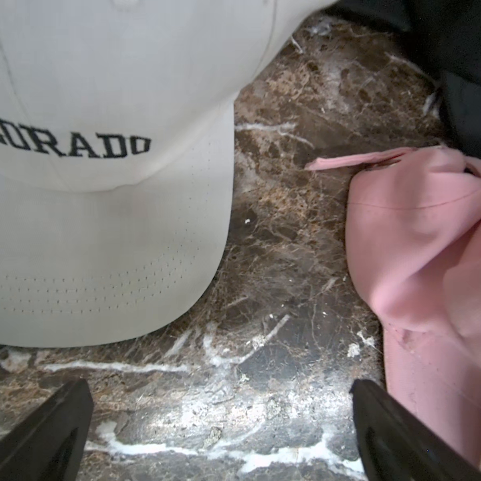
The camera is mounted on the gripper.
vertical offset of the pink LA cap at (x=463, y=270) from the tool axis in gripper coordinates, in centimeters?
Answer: 2.1 cm up
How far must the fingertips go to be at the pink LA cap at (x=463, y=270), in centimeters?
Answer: Around 12.1 cm
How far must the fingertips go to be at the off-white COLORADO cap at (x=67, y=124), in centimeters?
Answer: Around 10.2 cm
